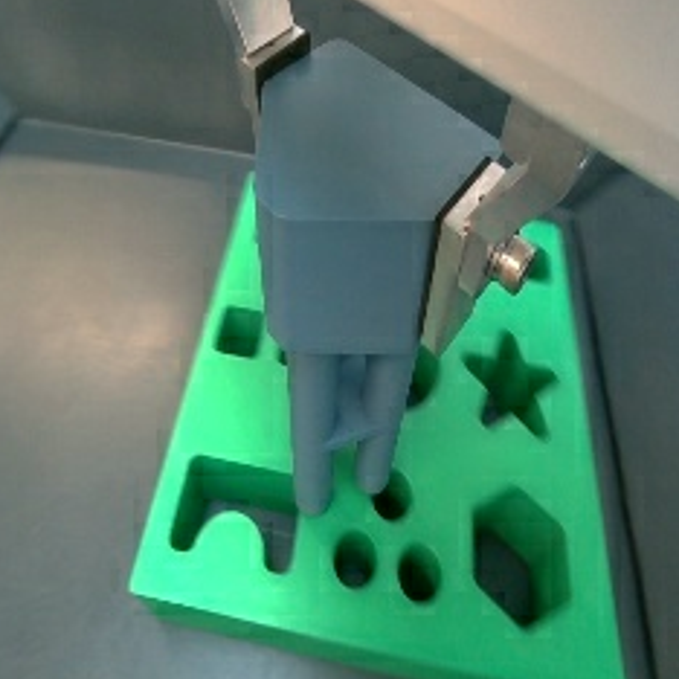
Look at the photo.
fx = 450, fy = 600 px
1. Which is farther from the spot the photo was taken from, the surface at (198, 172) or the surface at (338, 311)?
surface at (198, 172)
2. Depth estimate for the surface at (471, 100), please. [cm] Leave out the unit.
38.0
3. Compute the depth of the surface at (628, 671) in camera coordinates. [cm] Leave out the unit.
25.1
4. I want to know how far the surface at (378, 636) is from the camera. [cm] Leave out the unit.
20.8
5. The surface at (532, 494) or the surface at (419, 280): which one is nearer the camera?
surface at (419, 280)
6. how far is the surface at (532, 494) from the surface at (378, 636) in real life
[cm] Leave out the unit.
10.0
